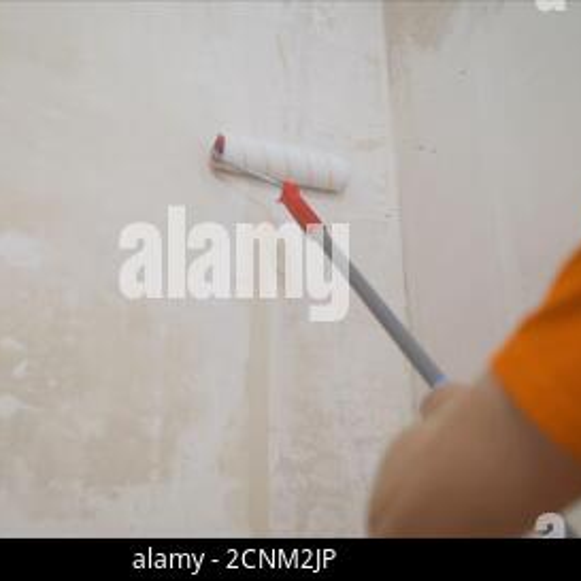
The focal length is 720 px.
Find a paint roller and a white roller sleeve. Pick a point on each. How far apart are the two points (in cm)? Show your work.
Paint roller: at (324, 179), depth: about 128.8 cm
White roller sleeve: at (284, 162), depth: about 125.1 cm
Gap in the image plane: about 7.9 cm
Depth gap = 128.8 - 125.1 = 3.7 cm
Straight-line distance = sqrt(gap in the image plane^2 + depth gap^2) = sqrt(7.9^2 + 3.7^2) = 8.7 cm
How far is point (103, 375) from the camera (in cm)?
106.0
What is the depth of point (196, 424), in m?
1.092
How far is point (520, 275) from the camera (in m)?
1.082
